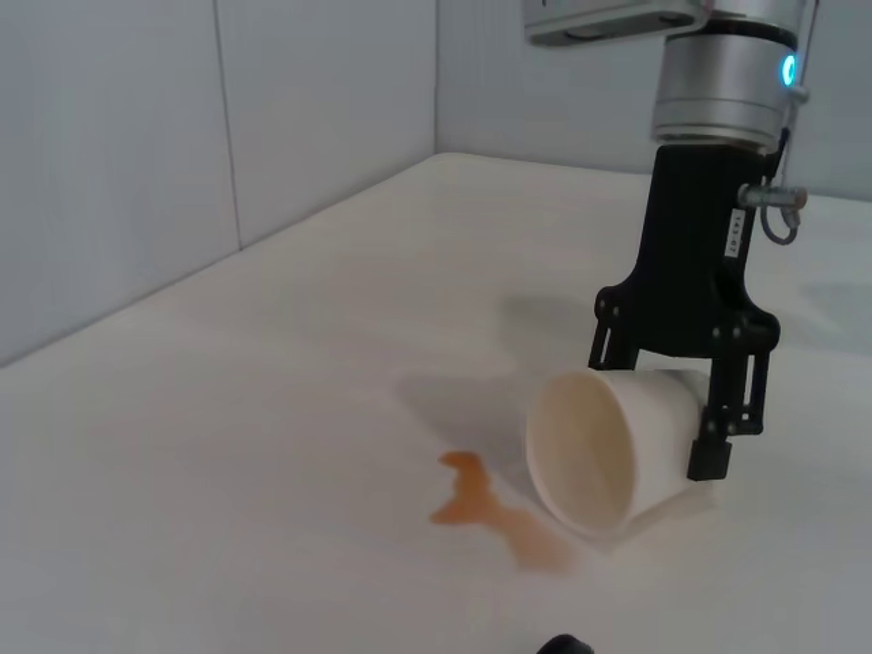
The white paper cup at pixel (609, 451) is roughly 0.075 m across.
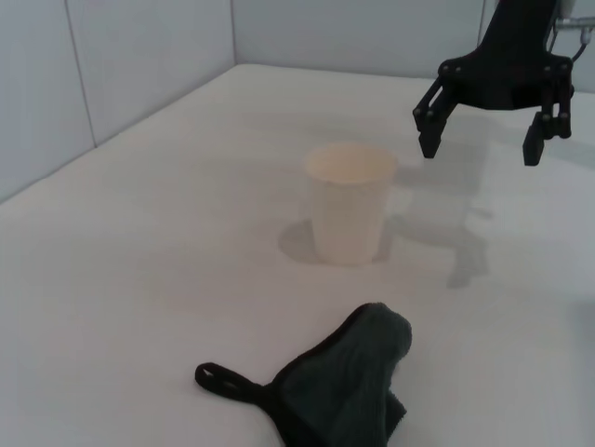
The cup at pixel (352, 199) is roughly 0.059 m across.
